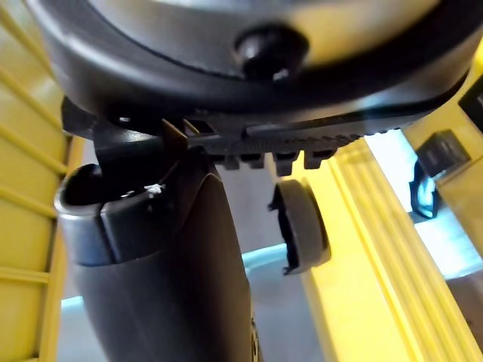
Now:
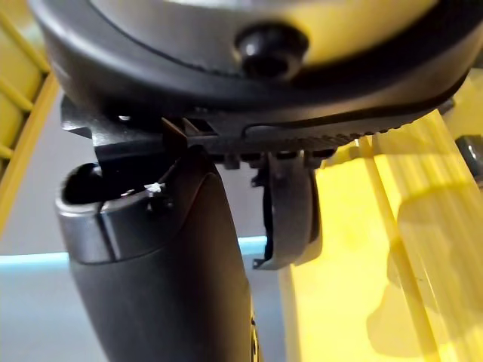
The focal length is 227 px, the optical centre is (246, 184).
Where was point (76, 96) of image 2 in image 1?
on the gripper
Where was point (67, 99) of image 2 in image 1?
on the gripper
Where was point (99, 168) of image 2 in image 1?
on the gripper
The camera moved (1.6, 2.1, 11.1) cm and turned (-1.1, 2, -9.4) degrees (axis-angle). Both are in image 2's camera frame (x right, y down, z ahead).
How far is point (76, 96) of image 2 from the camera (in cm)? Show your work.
Same point in image 1: it moves with the camera, so can't triangulate
Depth by eye ≈ 6.3 cm
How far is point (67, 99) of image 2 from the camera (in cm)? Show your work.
Same point in image 1: it moves with the camera, so can't triangulate
Depth by eye ≈ 7.0 cm
